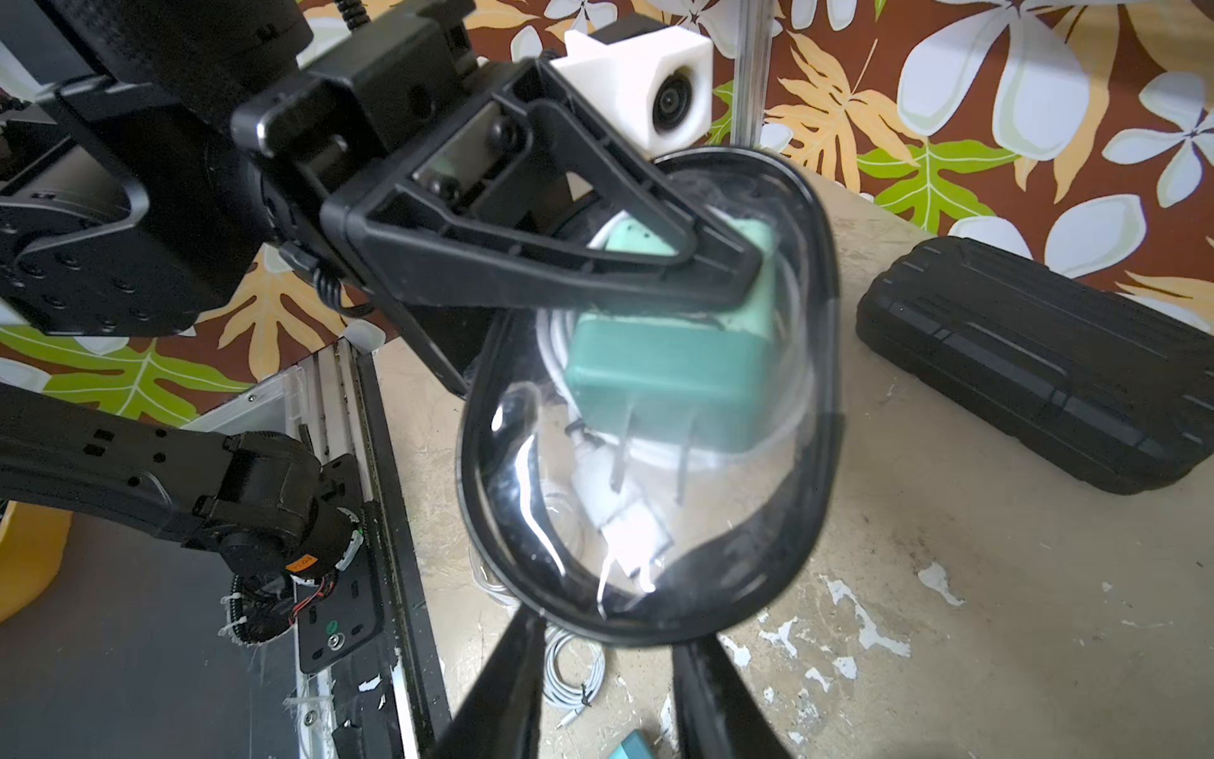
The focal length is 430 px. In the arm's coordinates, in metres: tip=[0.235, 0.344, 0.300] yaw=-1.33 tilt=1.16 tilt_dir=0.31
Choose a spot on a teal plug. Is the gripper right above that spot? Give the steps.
Teal plug: pixel (664, 382)
Going straight down, the gripper lands at: (607, 621)
Gap right in the picture ≈ 0.018 m
Gap up in the picture ≈ 0.030 m
Picture right, in the arm's axes = (cos(yaw), sin(yaw)) = (cos(-1.33), sin(-1.33)) = (0.238, -0.971)
Picture up, in the arm's axes = (-sin(yaw), cos(yaw)) = (0.971, 0.238)
Move = gap right × picture right + gap up × picture up = 0.018 × (0.238, -0.971) + 0.030 × (0.971, 0.238) = (0.033, -0.010) m
Goal = tip + move = (0.235, 0.344) + (0.033, -0.010) = (0.268, 0.334) m
Length of the move = √(0.033² + (-0.010)²) = 0.034 m
Lined up (within 0.02 m)? 0.034 ≥ 0.02, so no
